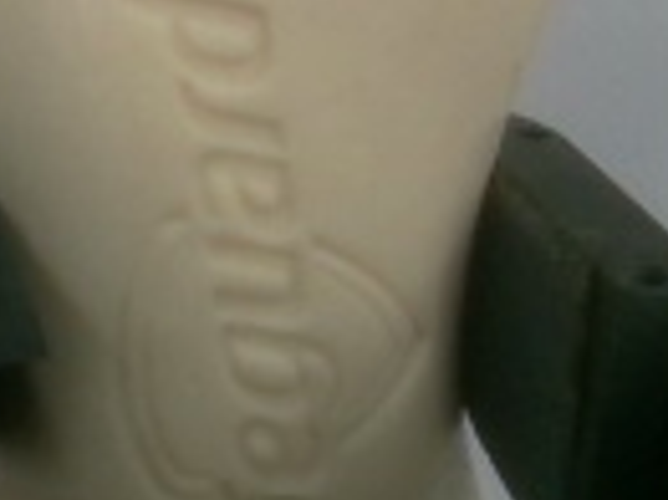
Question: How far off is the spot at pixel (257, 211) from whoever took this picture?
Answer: 0.081 metres

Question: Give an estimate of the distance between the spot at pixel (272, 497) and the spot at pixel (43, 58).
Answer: 0.037 metres

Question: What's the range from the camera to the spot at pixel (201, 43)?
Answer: 0.077 metres

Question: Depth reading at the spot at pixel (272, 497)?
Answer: 0.086 metres

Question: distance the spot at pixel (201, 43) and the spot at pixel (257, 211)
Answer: 0.013 metres

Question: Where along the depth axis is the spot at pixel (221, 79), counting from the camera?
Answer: 0.078 metres

